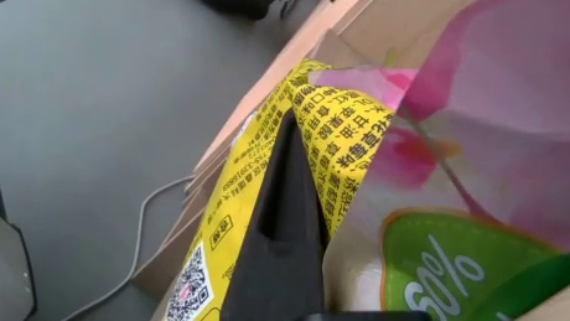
Q: Answer this for the image: the spot at (46, 208) closer to the camera than the spot at (180, 1)?
A: Yes
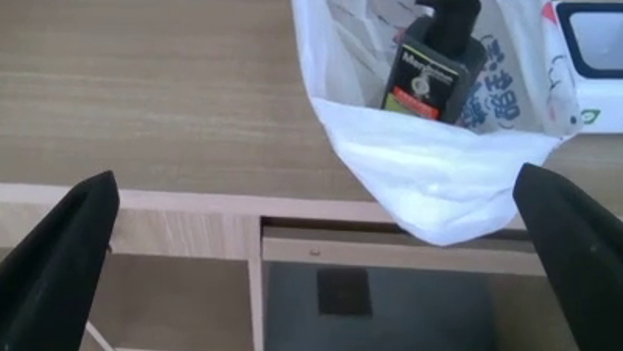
Q: Answer this for the image: the spot at (410, 113) closer to the camera than the spot at (517, 244)?
A: Yes
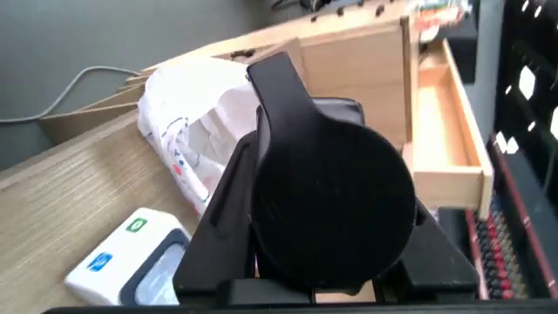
Q: Answer this for the image: the spot at (328, 90) closer to the camera than the spot at (132, 144)?
A: No
